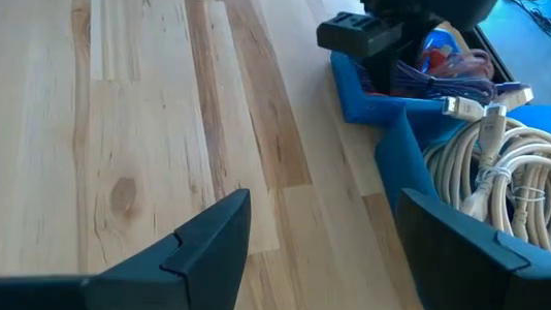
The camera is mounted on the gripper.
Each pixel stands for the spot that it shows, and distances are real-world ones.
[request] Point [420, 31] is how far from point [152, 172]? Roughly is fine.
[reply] Just about 27 cm.
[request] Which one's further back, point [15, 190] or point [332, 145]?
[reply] My answer is point [332, 145].
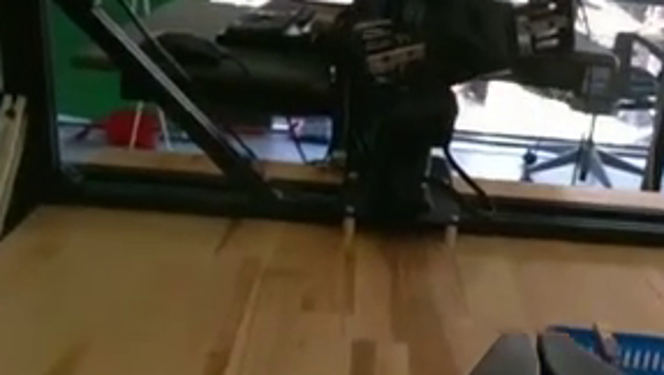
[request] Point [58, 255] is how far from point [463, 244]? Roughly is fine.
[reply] Just about 38 cm.
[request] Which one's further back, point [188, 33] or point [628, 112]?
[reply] My answer is point [628, 112].
